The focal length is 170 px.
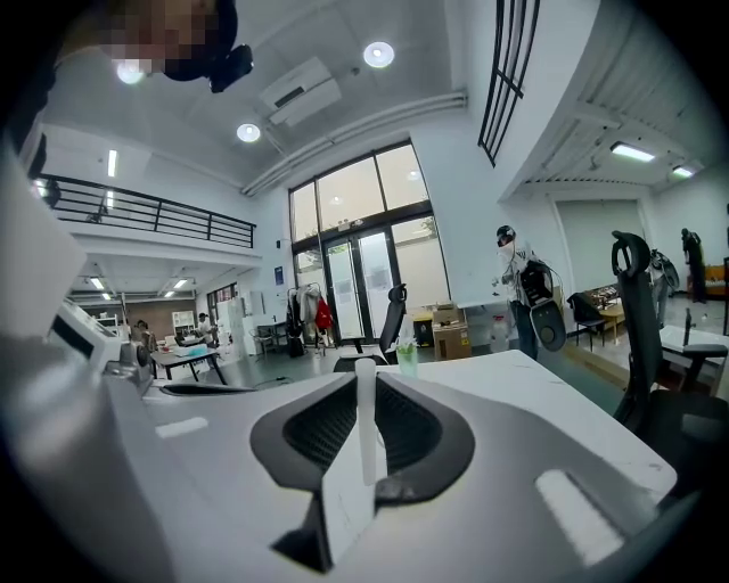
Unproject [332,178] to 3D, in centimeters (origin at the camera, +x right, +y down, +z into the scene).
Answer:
(-85.9, -278.4, 382.7)

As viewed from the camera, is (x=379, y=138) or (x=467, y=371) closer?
(x=467, y=371)

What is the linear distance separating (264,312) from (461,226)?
492.1cm

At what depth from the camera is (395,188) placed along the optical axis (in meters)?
3.247

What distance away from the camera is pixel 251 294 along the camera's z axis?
3.976 metres

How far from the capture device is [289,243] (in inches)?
162.14

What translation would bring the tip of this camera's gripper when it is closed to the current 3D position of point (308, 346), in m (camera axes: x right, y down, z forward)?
(-1.392, 1.329, 3.793)

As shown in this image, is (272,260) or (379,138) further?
(272,260)

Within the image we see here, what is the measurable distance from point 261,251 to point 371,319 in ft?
11.427

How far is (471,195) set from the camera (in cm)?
249.8

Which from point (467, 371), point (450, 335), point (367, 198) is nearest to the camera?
point (467, 371)

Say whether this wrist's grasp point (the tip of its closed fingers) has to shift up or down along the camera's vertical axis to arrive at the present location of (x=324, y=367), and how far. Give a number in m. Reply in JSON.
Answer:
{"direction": "down", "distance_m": 1.215}

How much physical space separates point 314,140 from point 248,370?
4988 mm

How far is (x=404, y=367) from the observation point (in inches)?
23.58

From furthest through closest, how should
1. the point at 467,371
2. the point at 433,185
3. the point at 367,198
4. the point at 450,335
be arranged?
the point at 367,198, the point at 433,185, the point at 450,335, the point at 467,371

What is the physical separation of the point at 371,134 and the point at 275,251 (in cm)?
357.8

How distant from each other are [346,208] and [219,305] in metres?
5.532

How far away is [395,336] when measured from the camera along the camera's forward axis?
1.363m

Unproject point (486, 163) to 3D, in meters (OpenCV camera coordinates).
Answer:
(2.175, -2.276, 2.309)

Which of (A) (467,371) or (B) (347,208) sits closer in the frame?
(A) (467,371)

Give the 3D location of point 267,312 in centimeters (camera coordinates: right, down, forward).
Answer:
(-262.3, 61.7, 415.8)

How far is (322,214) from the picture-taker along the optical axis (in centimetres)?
390.6

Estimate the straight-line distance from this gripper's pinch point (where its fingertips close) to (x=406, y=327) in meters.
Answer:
2.991

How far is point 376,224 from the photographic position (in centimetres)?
339.9

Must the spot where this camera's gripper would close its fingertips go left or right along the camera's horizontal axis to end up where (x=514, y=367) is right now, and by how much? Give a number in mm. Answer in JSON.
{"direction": "right", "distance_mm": 499}

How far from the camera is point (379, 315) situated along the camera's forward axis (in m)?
3.486

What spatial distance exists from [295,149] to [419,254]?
13.374 feet
